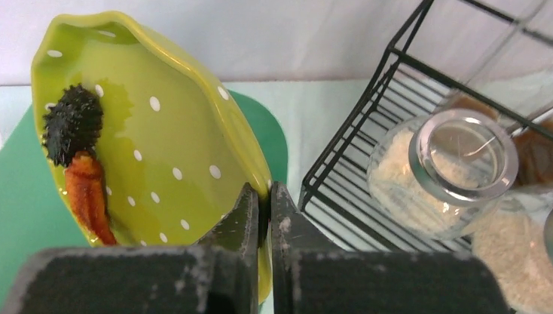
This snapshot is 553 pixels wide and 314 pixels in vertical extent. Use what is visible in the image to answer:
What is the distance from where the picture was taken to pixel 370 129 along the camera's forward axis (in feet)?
1.628

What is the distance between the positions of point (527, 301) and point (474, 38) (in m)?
0.342

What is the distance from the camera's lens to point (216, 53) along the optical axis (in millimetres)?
473

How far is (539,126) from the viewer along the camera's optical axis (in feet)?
0.763

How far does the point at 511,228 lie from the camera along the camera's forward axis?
0.844 feet

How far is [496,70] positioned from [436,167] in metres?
0.101

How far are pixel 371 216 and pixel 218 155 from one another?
1.145 feet

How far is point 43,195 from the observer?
0.806 ft

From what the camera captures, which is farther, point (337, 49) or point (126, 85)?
point (337, 49)

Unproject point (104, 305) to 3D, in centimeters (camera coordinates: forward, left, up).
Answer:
(3.1, 1.7, -1.4)

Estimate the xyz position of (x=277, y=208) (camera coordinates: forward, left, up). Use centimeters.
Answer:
(10.8, 0.0, -1.7)

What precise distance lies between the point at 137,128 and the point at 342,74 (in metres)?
0.410

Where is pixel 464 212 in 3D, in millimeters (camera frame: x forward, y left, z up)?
(274, -157, -46)

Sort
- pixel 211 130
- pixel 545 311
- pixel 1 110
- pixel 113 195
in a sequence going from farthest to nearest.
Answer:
pixel 1 110, pixel 545 311, pixel 113 195, pixel 211 130

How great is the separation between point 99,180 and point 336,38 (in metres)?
0.360

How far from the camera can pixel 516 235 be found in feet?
0.828

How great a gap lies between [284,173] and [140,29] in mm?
121

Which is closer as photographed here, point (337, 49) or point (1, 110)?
point (337, 49)

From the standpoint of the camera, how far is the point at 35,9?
0.384 metres

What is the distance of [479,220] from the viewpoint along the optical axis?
0.290m

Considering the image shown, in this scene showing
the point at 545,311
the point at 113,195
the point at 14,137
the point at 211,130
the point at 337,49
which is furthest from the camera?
the point at 337,49

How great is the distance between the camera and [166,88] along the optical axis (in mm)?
152

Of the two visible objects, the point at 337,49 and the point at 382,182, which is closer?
the point at 382,182
